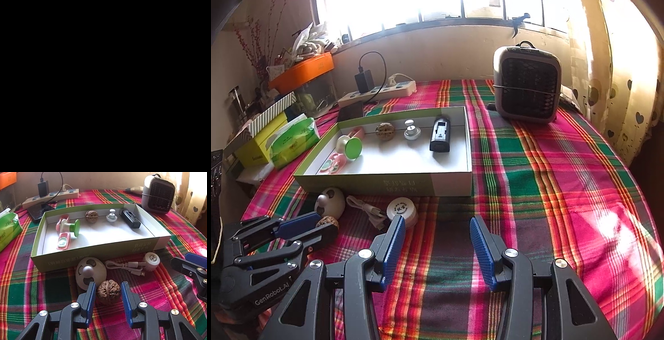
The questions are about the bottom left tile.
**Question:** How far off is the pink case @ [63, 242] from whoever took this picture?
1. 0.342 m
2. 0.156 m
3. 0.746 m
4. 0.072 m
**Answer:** 2

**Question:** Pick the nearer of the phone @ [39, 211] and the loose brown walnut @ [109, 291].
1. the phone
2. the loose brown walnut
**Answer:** 2

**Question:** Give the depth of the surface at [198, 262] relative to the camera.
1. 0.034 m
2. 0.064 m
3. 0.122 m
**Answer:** 3

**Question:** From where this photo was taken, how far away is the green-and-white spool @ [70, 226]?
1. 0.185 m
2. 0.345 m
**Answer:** 1

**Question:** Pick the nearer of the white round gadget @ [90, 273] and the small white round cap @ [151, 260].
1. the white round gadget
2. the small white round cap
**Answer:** 1

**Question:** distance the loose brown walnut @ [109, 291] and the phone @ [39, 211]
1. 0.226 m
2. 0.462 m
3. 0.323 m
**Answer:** 3

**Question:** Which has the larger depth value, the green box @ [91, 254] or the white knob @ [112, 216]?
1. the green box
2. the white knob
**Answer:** 2

